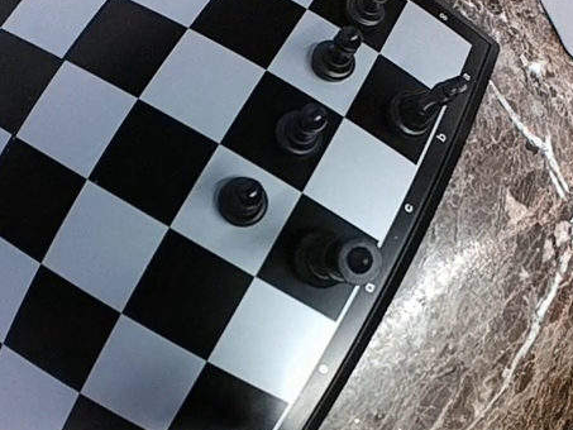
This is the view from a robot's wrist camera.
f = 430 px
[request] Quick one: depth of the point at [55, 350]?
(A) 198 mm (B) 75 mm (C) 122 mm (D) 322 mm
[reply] (C) 122 mm
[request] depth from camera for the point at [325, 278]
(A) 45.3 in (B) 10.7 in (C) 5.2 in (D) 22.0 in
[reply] (C) 5.2 in
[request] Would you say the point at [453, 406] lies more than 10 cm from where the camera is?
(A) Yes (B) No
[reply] (A) Yes
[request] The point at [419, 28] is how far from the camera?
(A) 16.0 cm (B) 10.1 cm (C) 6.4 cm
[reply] (A) 16.0 cm
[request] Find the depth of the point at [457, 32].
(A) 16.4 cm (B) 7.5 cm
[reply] (A) 16.4 cm
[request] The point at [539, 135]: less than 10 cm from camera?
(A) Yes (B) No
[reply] (B) No
